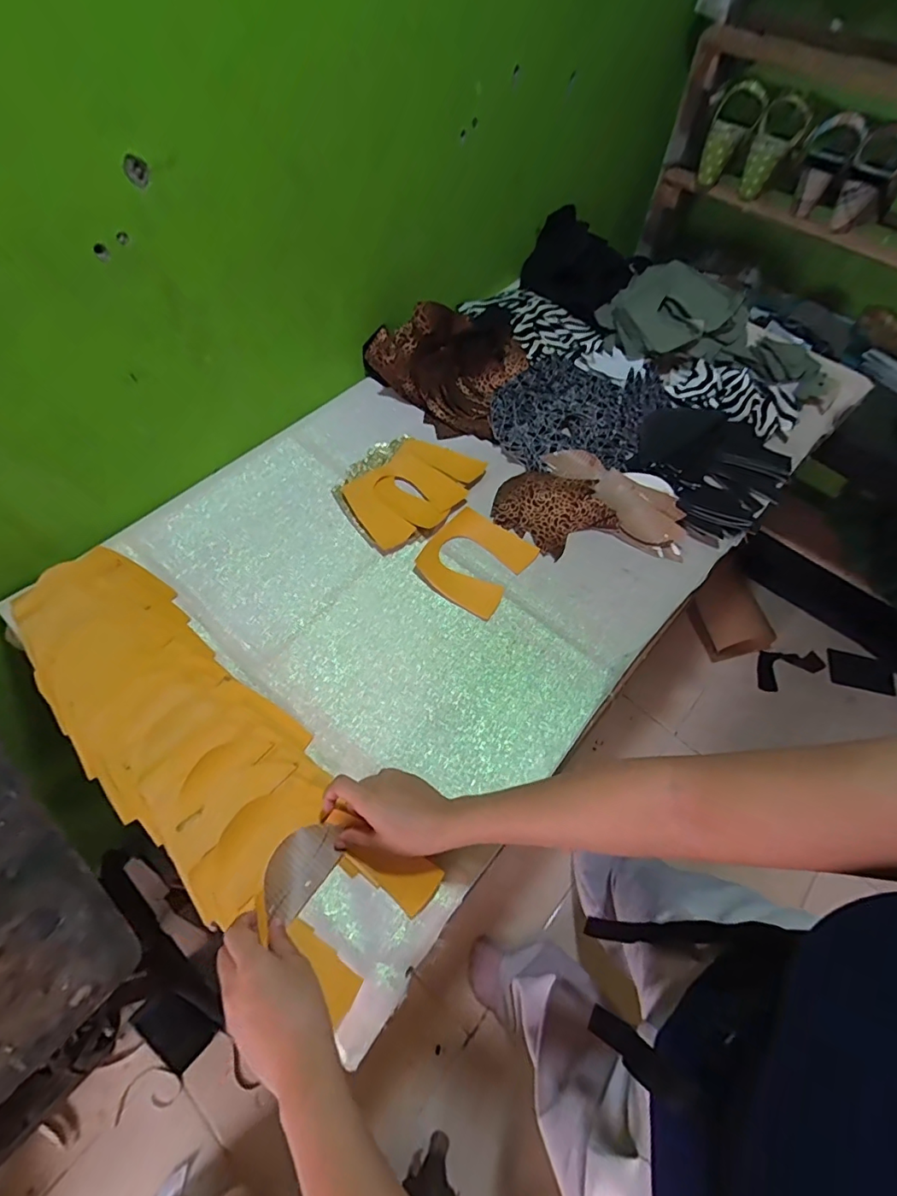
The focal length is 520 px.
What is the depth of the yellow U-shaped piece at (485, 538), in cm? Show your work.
Edges: (425, 544), (501, 600)
True size ≈ 12.2 cm
Size in the image = √((501 - 425)² + (600 - 544)²) = 94 px
Distance = focal length × true size / size in the image = 520 × 12.2 / 94 = 67.5 cm
